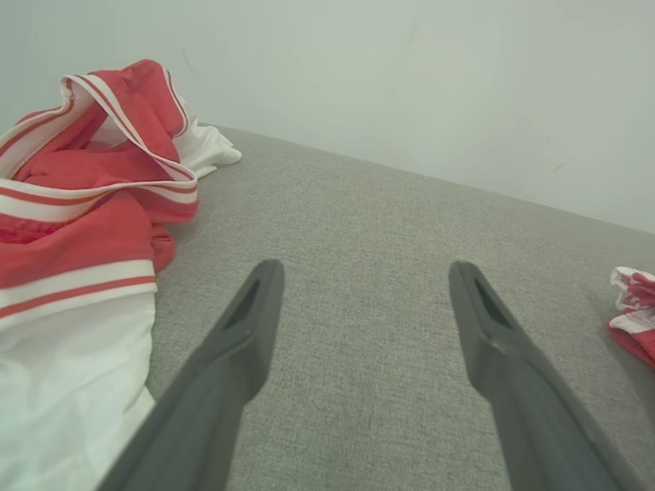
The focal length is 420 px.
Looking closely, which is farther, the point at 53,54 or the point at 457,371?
the point at 53,54

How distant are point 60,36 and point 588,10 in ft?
2.441

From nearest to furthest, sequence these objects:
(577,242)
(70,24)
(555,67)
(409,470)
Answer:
(409,470)
(577,242)
(555,67)
(70,24)

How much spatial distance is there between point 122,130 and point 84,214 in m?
0.077

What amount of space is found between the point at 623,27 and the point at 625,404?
524 millimetres

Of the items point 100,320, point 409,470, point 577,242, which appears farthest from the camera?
point 577,242

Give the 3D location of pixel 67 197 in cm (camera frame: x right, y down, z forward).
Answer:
(-12.2, -2.3, 19.9)

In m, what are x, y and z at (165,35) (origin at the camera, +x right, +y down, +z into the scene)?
(-0.233, -0.304, 0.612)

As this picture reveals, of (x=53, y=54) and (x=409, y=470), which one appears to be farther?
(x=53, y=54)

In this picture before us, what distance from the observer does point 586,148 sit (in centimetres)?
59.0

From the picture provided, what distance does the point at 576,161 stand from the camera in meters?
0.601

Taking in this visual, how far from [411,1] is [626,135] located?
0.363m

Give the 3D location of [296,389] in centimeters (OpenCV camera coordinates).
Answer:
(-1.5, 7.1, 20.0)

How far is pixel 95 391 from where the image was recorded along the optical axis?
17.3 centimetres

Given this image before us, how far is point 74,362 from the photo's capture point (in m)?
0.186

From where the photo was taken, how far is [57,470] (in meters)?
0.148

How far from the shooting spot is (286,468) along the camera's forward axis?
6.75 inches

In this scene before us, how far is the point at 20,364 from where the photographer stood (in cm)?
17.5

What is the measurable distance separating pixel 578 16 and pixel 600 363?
488 millimetres

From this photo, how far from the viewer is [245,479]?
0.545ft

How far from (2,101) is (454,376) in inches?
32.97

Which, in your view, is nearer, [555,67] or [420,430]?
[420,430]

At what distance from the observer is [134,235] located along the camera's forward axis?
0.706ft
